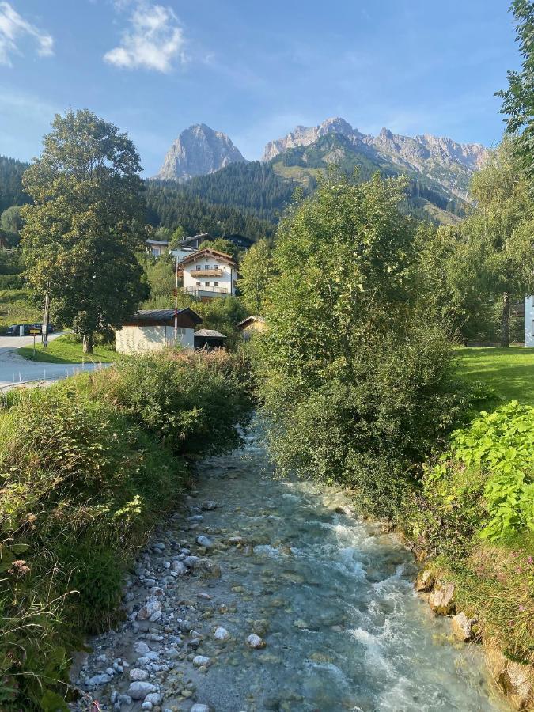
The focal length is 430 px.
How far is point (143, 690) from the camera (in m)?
5.40
